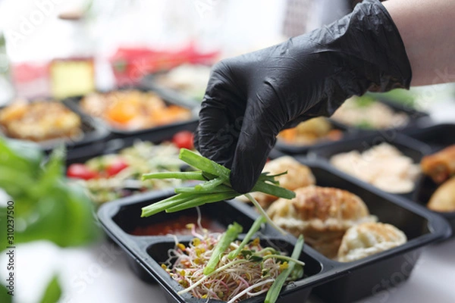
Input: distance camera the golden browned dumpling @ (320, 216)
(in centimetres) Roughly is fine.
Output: About 61 cm.
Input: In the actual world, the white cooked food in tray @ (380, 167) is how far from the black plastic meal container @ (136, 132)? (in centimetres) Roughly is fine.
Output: About 26 cm.
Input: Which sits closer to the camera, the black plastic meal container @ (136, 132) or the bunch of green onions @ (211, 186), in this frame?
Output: The bunch of green onions.
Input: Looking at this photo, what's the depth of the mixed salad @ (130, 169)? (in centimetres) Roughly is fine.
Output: About 71 cm.
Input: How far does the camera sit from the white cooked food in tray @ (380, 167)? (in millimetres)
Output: About 760 mm.
